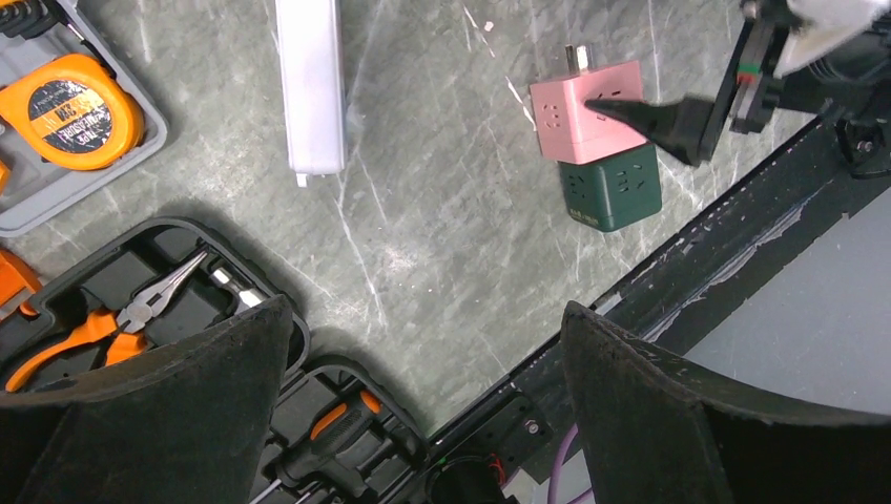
If we keep only the pixel columns to the right of the orange tape measure @ [69, 109]'s center, is the power strip @ [305, 97]'s center kept? Yes
For someone behind the camera facing the same way, is the grey tool tray @ [44, 188] on their right-hand side? No
Sweeping a sheet leftward across the whole view, which ends up covered last: the power strip @ [305, 97] or the orange tape measure @ [69, 109]? The orange tape measure
Suppose a camera move to centre the grey tool tray @ [44, 188] is too large. Which side of centre will the grey tool tray @ [44, 188] end up on, right or left? Right
